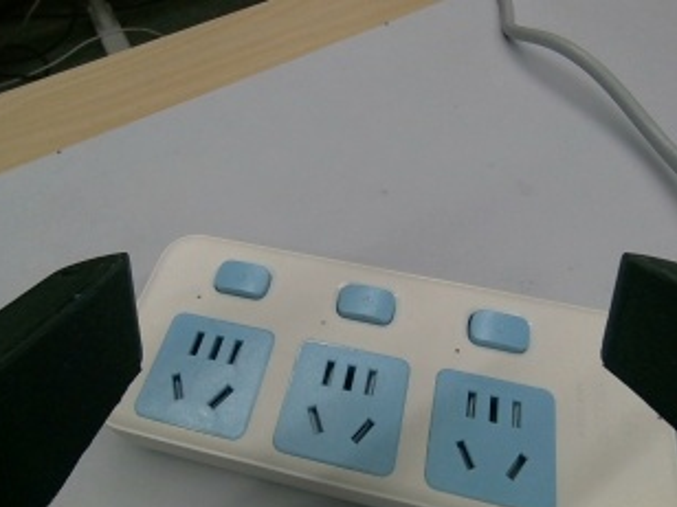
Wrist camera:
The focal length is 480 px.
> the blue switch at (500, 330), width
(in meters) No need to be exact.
0.01m.
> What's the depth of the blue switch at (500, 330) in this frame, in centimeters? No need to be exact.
15cm.
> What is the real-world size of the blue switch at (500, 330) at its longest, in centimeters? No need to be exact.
2cm.
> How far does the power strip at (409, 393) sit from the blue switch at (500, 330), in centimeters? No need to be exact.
3cm.
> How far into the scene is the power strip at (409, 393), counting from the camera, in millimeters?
140mm.
